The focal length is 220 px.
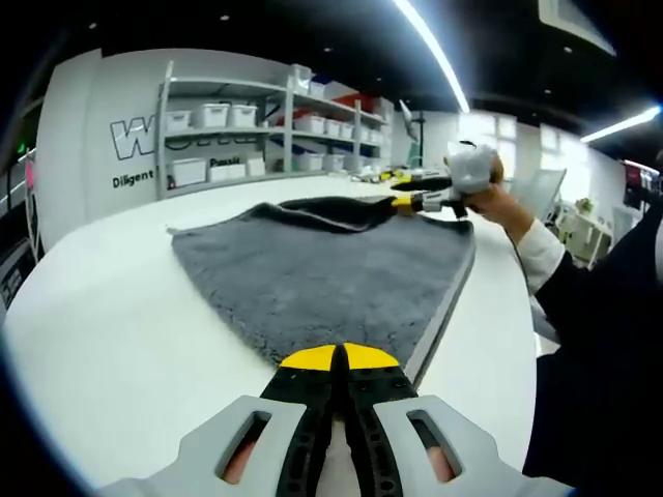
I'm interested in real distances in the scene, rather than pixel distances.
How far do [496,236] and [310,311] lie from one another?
1.405 feet

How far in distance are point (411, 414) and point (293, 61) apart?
406.6cm

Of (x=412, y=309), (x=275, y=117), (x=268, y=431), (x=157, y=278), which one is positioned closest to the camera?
(x=268, y=431)

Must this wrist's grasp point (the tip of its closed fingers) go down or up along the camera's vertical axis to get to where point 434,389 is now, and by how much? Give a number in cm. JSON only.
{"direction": "down", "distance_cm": 3.3}

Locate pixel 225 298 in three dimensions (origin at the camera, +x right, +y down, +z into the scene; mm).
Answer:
(-95, 44, 170)

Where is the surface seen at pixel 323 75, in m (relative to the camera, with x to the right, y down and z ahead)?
(-0.231, -3.266, 3.214)

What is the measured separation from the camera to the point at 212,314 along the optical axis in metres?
0.16

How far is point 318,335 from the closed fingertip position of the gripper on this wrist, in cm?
1.4

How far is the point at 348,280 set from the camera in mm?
207

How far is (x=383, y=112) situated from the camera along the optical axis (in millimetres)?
4287

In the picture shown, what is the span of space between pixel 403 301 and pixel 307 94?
3054 mm

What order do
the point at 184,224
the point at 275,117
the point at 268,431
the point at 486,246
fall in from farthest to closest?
the point at 275,117, the point at 184,224, the point at 486,246, the point at 268,431

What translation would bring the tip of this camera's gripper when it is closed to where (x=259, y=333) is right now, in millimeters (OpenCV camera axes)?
(-50, 8, 12)

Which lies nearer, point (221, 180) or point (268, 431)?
point (268, 431)

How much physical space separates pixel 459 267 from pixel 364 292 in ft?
0.40

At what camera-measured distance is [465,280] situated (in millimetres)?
214

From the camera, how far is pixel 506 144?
397.7 centimetres

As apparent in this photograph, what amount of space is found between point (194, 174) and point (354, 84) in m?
3.85

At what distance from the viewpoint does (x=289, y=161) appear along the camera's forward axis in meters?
2.47

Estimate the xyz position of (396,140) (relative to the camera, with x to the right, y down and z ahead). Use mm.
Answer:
(1551, -2780, 5055)

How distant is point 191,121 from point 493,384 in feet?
8.50

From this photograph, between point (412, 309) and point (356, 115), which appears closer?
point (412, 309)

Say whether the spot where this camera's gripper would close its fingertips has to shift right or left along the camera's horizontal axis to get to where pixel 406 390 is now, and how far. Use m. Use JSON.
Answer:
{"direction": "right", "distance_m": 0.029}

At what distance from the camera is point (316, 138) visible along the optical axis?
3049 mm

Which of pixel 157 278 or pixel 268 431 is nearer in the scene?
pixel 268 431

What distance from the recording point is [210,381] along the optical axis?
99 mm

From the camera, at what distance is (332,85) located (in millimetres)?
3384
